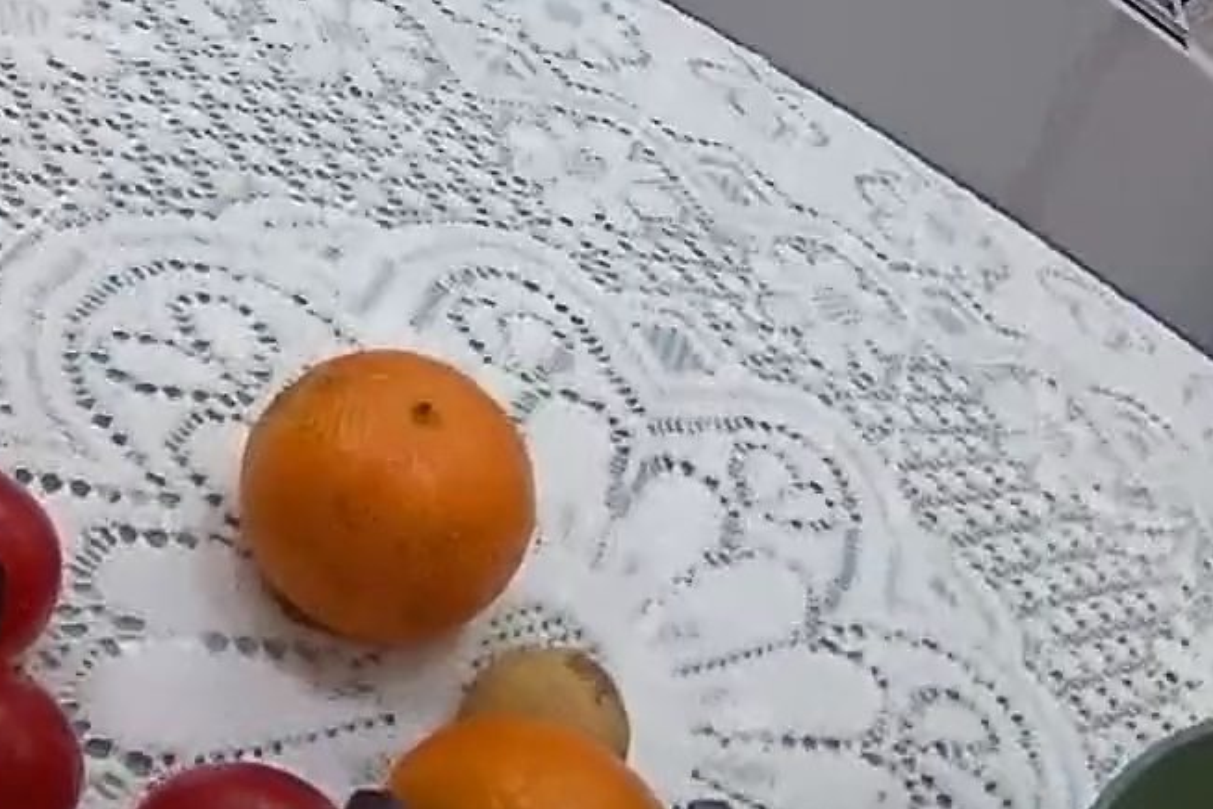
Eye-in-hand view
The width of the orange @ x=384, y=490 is 1.8 in.
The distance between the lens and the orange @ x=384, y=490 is 8.0 in.
